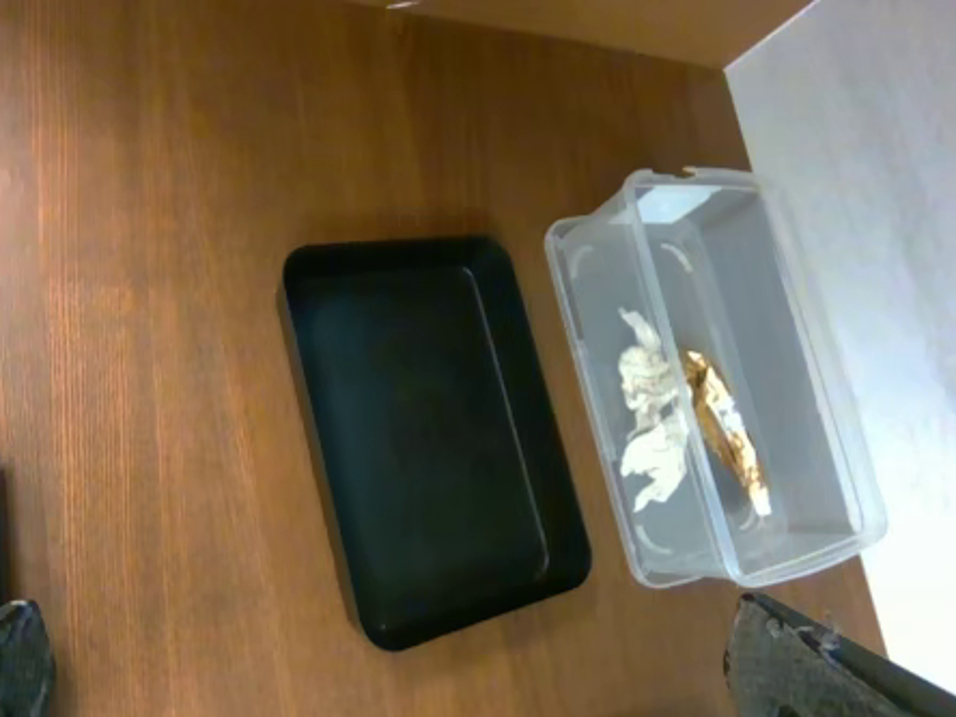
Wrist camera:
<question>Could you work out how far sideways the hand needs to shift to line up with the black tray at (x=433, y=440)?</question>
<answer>27 millimetres right.</answer>
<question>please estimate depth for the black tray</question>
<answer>516 millimetres.</answer>
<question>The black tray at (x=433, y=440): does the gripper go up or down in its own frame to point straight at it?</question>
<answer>Down.</answer>
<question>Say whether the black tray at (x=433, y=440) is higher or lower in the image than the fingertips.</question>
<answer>Higher.</answer>
